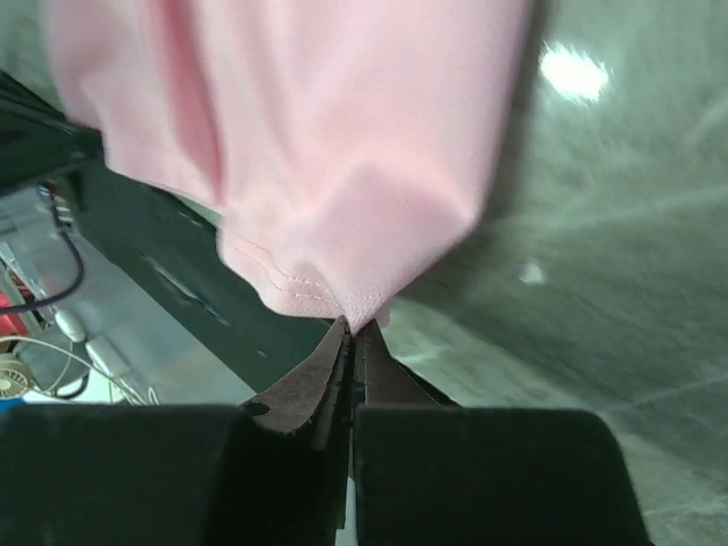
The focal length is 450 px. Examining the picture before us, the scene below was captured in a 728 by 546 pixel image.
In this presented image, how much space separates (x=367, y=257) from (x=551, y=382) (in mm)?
70

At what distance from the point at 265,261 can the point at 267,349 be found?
0.088 metres

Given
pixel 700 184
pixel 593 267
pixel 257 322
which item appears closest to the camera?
pixel 700 184

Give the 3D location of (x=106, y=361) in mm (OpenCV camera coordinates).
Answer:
(-344, 117, 572)

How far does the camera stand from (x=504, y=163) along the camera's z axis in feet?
0.380

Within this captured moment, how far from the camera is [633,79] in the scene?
89mm

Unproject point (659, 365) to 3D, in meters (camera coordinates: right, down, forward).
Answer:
(0.074, 0.025, 0.114)

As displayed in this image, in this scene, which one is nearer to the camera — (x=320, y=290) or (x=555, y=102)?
(x=555, y=102)

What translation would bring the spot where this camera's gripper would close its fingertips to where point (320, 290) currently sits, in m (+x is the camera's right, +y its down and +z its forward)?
(-0.014, -0.011, 0.019)

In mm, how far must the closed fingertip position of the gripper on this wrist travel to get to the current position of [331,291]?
14

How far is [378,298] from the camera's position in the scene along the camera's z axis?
0.455 feet

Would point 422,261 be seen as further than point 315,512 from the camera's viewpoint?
Yes

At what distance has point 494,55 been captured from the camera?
0.101 meters

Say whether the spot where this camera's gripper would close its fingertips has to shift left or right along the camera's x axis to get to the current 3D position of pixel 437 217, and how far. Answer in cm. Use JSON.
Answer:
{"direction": "right", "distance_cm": 2.4}

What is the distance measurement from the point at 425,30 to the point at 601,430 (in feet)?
0.340

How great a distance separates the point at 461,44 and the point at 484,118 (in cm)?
1.8

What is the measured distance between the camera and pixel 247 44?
14.8 centimetres

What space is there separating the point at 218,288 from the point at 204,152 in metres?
0.102

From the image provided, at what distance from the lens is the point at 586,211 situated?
4.25 inches

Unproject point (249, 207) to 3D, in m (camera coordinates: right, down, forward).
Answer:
(-0.052, -0.027, 0.188)

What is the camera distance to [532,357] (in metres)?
0.140

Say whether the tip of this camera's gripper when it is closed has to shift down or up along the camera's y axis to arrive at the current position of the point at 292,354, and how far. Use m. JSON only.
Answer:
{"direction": "down", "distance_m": 0.027}

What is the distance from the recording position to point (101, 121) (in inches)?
8.88

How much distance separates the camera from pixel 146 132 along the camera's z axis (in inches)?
8.27

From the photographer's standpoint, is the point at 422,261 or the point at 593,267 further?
the point at 422,261

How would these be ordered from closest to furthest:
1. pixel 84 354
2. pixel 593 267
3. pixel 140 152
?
pixel 593 267 → pixel 140 152 → pixel 84 354

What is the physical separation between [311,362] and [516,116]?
7.6 cm
